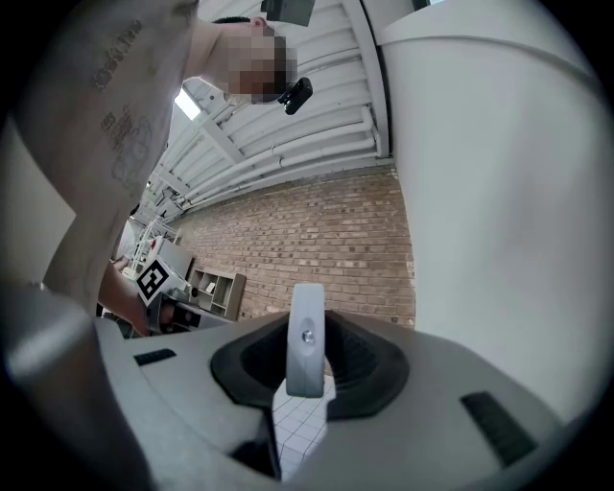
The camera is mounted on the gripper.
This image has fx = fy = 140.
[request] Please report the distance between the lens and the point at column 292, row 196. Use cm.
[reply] about 160.3 centimetres
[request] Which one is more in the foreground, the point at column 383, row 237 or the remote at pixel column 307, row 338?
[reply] the remote at pixel column 307, row 338
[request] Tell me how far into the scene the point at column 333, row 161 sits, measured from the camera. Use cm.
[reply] about 135.2 centimetres
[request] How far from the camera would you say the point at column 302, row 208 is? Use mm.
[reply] about 1446 millimetres
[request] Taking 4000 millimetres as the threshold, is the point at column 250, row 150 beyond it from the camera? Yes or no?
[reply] no
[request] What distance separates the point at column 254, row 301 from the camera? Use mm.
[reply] about 1204 millimetres
